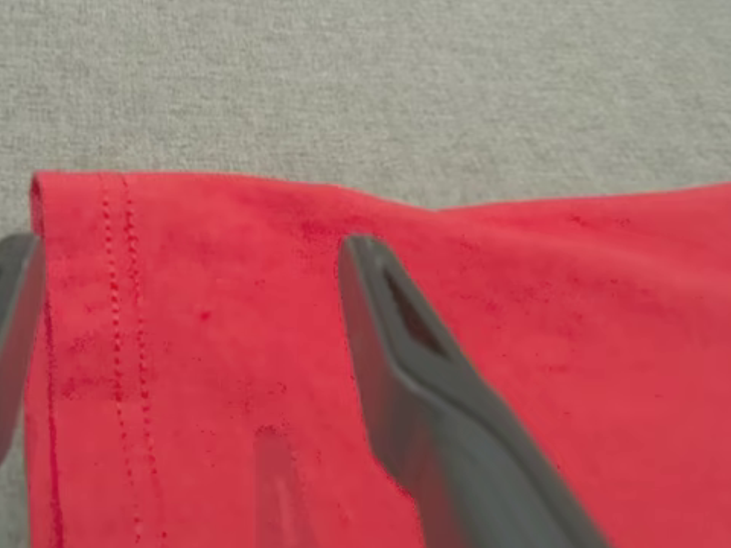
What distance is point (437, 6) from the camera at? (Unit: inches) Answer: 9.9 in
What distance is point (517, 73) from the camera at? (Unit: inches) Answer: 9.3 in
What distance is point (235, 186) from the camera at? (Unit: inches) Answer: 6.4 in
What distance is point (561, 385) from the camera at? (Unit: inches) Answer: 6.6 in
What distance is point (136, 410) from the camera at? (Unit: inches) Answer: 5.2 in
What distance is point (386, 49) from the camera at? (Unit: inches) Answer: 9.0 in
